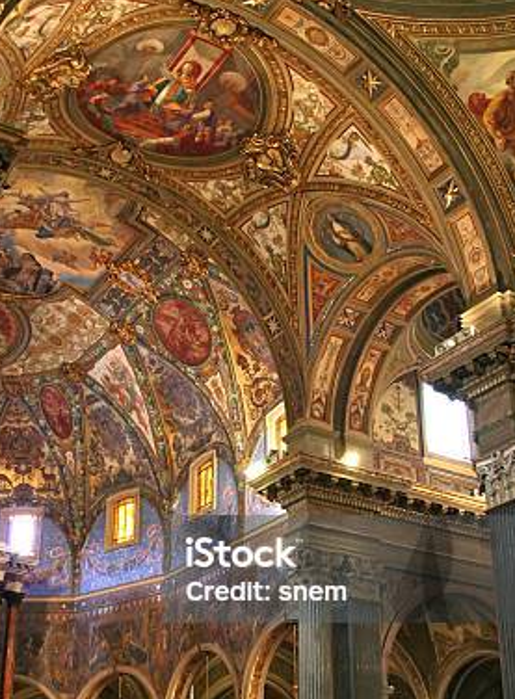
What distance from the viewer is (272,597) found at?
2202cm

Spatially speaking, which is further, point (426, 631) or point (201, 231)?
point (426, 631)

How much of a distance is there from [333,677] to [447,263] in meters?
6.75

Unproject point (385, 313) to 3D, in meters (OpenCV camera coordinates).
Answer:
(2.28, -0.64, 19.92)

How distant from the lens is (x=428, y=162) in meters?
16.1

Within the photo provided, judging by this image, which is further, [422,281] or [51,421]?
[51,421]

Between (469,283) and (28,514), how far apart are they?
15.7 m

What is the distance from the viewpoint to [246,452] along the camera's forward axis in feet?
72.8

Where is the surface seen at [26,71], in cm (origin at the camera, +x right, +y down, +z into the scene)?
(-327, -393, 1575)

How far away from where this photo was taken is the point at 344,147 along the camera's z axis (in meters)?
17.3

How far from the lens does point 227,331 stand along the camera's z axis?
69.4ft

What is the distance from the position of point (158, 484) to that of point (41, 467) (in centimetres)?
386

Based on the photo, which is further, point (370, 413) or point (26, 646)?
point (26, 646)

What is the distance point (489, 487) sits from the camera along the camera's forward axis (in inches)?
572

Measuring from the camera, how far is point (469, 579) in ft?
69.5

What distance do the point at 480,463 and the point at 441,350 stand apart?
5.68ft

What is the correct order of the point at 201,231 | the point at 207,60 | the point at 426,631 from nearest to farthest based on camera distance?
the point at 207,60
the point at 201,231
the point at 426,631

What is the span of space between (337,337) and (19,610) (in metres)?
11.1

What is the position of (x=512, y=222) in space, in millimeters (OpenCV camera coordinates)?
(3529, -1764, 15659)

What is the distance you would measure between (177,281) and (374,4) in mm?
7517

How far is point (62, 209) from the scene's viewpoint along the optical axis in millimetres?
20086

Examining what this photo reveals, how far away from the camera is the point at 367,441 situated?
20016mm

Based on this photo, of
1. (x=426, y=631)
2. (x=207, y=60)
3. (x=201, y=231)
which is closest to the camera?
(x=207, y=60)
